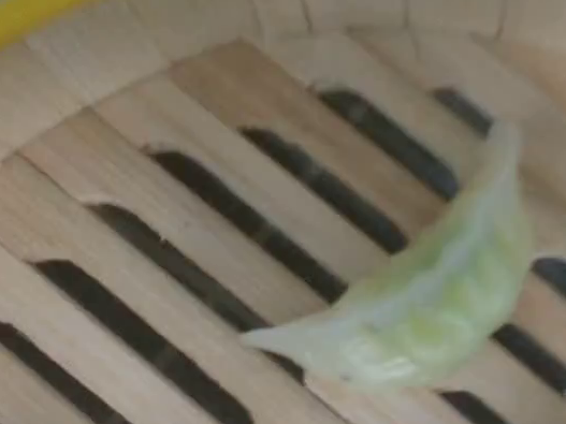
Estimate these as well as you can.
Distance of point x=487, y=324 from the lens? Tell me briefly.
Approximately 17.5cm.
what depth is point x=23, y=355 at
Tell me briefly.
19.4cm, roughly.
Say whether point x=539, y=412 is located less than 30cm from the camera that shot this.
yes
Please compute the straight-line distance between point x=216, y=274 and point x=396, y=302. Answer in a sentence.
My estimate is 3.7cm.
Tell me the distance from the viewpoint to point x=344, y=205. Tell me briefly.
Roughly 19.6cm.
